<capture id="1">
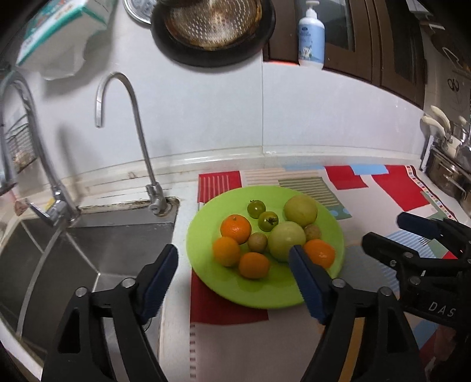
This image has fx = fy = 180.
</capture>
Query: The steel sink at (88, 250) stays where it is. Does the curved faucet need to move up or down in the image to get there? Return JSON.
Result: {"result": "down"}
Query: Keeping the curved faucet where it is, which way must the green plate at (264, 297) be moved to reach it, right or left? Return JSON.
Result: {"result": "left"}
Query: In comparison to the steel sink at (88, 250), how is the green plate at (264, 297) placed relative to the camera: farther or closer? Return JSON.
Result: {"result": "closer"}
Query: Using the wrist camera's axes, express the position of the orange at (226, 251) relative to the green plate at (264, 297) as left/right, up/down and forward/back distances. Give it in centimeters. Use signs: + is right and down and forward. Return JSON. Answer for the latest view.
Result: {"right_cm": -4.1, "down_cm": -4.4, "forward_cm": 2.9}
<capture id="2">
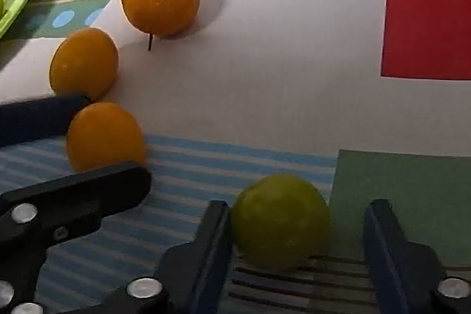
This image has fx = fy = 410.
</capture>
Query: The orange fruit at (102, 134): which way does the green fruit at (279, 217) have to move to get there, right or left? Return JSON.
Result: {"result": "left"}
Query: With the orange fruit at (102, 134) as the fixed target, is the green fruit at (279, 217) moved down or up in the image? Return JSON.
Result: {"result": "up"}
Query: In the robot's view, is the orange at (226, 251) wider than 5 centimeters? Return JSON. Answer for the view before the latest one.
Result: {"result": false}
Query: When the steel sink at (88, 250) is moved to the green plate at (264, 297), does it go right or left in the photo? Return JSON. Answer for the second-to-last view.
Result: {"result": "right"}
